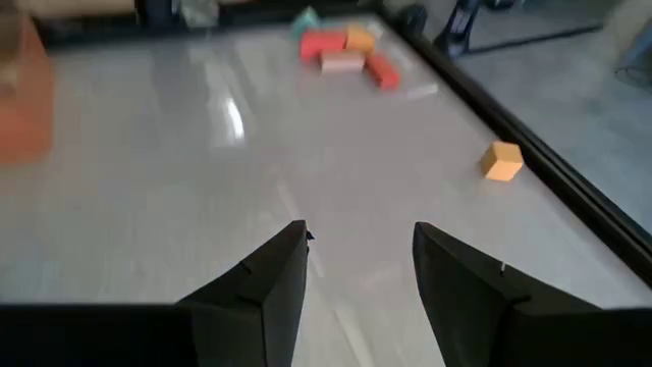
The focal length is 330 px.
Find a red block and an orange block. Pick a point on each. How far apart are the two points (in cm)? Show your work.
Red block: at (322, 41), depth ≈ 49.2 cm
Orange block: at (501, 162), depth ≈ 36.3 cm
Offset across the image ≈ 27.4 cm
Depth offset = 49.2 − 36.3 = 12.9 cm
Total distance = √(offset across the image² + depth offset²) = √(27.4² + 12.9²) = 30.3 cm
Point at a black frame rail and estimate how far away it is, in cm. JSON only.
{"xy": [618, 230], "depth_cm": 34.2}
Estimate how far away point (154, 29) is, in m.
0.488
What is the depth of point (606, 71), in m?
2.370
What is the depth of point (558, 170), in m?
0.388
